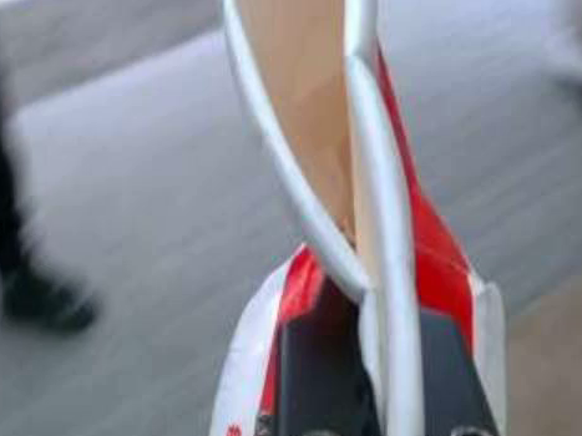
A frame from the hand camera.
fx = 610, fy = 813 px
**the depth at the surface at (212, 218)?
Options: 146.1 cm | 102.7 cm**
146.1 cm

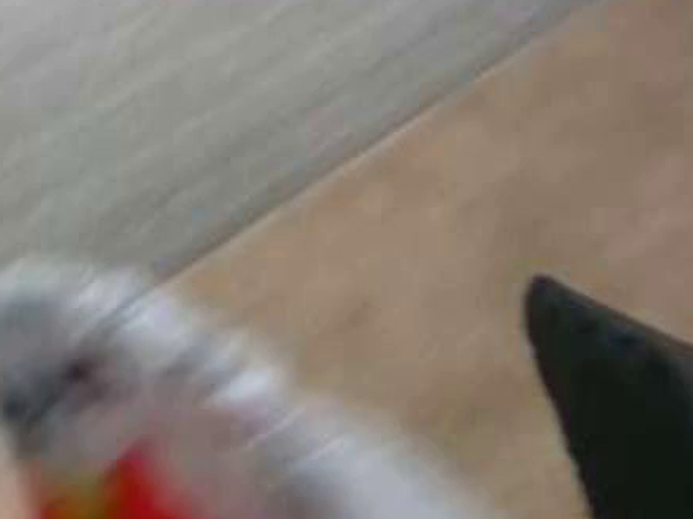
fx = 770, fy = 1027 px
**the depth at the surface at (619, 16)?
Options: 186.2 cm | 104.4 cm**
104.4 cm

